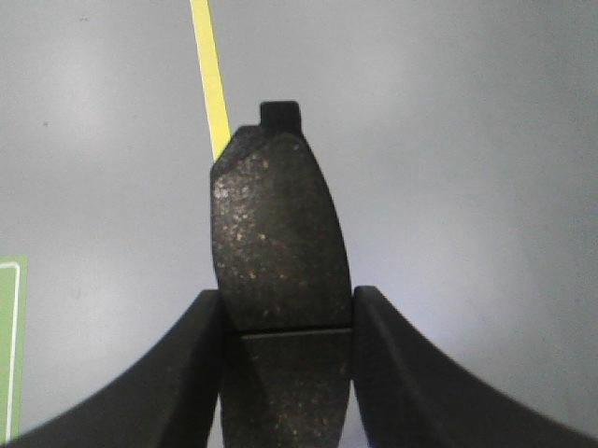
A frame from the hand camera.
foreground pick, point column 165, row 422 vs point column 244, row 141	point column 165, row 422
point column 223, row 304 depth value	11.0cm
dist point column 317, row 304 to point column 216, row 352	2.5cm
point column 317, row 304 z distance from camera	10.9cm
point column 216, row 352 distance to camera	10.2cm
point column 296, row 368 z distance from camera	11.2cm
